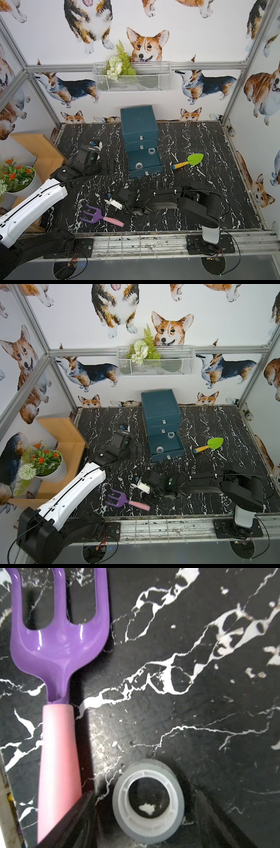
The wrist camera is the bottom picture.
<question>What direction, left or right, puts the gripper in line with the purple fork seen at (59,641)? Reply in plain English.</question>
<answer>To grasp the purple fork seen at (59,641), the jaws have to slide left.</answer>
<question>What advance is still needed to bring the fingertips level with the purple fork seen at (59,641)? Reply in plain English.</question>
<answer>The axial distance from the jaws to the purple fork seen at (59,641) is 4.9cm.</answer>
